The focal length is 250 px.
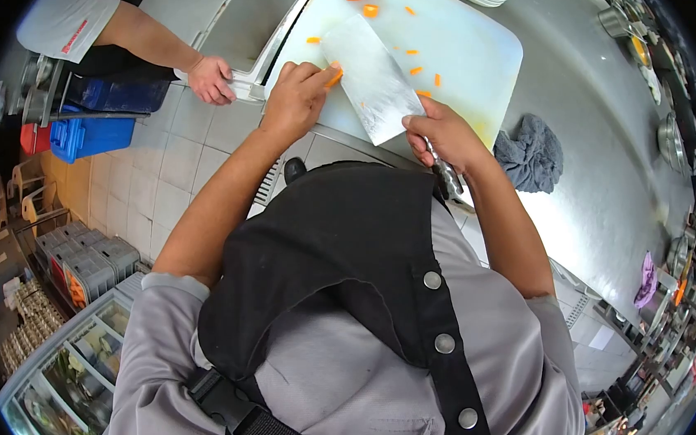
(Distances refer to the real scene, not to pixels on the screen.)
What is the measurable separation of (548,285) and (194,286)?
45.4 centimetres

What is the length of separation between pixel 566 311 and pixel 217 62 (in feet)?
8.323

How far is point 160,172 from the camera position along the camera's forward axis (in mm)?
1169

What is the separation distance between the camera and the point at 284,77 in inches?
12.33

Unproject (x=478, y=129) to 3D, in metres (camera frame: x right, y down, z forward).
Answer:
(0.220, -0.153, 0.372)

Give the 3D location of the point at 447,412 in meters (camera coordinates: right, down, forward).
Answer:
(0.062, 0.119, 0.112)

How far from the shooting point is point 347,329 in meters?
0.165

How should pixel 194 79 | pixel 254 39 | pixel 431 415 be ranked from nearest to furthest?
pixel 431 415 → pixel 194 79 → pixel 254 39

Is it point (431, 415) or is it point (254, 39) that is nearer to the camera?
point (431, 415)

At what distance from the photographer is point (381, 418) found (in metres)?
0.110

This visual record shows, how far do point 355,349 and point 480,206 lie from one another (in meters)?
0.261

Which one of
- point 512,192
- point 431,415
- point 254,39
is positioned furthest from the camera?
point 254,39

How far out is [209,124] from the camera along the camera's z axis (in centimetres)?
113.1

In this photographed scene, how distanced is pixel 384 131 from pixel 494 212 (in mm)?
186

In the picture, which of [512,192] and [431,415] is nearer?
[431,415]

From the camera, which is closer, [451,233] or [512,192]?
[451,233]

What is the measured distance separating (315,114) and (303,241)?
220 millimetres

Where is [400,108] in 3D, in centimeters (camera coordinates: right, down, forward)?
(7.3, -15.3, 32.6)

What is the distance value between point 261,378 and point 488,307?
0.570 ft

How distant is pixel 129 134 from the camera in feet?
3.460

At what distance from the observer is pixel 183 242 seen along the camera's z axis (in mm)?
256

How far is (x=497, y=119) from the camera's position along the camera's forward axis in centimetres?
36.4

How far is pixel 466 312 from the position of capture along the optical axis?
0.556ft
